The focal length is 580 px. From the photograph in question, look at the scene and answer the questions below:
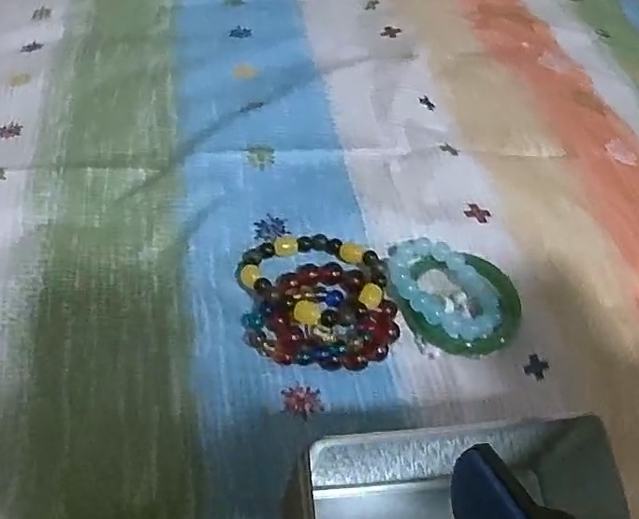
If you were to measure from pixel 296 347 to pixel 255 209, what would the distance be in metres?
0.100

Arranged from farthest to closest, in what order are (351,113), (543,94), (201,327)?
(543,94), (351,113), (201,327)

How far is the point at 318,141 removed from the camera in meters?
0.407

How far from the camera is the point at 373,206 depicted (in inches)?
14.86

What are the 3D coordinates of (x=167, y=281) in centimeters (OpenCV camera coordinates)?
(-8.7, 1.3, 32.0)

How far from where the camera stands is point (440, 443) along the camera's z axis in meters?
0.234

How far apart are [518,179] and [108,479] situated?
0.344 meters

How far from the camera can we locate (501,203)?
1.304 ft

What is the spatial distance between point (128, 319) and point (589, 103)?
469 mm

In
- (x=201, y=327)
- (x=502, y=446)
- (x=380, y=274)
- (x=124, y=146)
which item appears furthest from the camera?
(x=124, y=146)

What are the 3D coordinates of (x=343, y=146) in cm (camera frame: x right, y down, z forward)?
(1.9, -8.1, 40.7)

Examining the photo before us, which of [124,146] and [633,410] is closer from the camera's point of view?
[633,410]

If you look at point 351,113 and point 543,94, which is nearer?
point 351,113

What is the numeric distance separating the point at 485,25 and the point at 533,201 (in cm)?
26.5

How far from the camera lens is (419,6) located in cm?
56.5

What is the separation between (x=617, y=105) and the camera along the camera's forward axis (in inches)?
20.70

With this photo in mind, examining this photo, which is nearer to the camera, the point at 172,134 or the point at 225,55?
the point at 172,134

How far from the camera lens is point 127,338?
0.292 metres

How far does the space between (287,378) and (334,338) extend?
0.114 feet

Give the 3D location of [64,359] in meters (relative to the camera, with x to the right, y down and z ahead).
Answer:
(-0.133, 0.052, 0.277)

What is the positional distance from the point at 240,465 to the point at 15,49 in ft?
1.360

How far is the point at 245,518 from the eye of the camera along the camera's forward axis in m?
0.245

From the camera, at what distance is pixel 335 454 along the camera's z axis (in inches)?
8.86
